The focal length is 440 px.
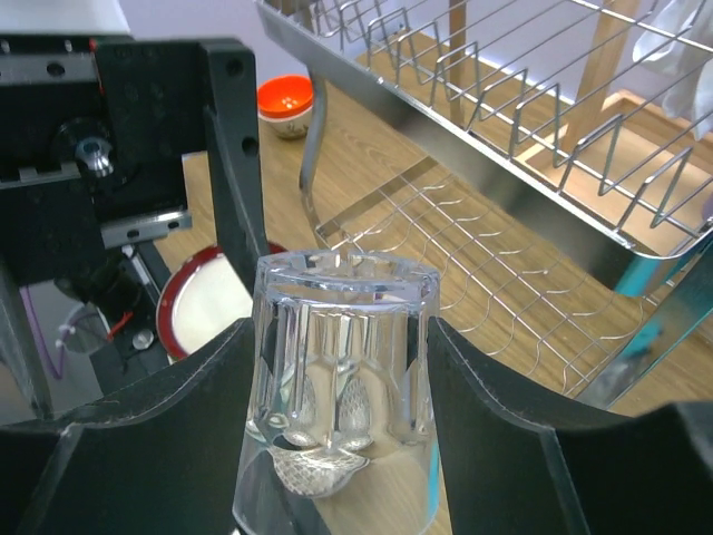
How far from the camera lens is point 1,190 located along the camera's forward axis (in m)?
0.169

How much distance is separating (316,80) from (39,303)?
0.597 metres

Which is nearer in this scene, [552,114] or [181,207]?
[181,207]

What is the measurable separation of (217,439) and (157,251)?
0.699 m

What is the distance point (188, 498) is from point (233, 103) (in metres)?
0.156

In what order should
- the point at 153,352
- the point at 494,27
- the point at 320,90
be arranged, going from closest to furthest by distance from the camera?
the point at 320,90, the point at 153,352, the point at 494,27

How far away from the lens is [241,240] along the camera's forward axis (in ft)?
0.646

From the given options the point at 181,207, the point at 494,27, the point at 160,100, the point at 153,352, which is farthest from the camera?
the point at 494,27

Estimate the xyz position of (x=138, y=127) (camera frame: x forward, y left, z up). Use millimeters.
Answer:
(184, 94, 60)

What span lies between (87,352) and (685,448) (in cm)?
74.0

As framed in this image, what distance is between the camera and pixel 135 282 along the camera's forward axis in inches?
26.07

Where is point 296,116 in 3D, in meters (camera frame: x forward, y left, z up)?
(0.755, 0.108, 0.265)

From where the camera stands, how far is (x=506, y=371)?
0.313ft

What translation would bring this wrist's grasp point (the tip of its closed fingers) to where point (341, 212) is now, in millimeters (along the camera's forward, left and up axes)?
(537, 22, 110)

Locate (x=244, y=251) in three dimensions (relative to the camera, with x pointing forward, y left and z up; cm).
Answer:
(19.6, 5.2, 0.8)

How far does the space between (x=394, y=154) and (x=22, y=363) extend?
67.5 cm

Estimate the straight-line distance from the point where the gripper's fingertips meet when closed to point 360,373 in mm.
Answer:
20

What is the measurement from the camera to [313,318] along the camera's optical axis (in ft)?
0.432

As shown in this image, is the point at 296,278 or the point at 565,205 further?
the point at 565,205

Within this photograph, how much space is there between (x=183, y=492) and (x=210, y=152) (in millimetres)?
159

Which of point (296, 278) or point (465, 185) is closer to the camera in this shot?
point (296, 278)

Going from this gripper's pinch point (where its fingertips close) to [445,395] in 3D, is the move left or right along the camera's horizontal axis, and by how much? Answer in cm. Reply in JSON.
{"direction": "right", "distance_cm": 2.7}

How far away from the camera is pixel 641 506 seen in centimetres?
3.9

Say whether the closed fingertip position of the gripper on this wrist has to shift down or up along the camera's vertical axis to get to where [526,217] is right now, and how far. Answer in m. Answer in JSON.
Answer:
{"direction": "up", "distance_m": 0.045}

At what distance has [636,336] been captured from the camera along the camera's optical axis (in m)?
0.258

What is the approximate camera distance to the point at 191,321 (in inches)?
22.71

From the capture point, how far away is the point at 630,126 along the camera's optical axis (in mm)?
680
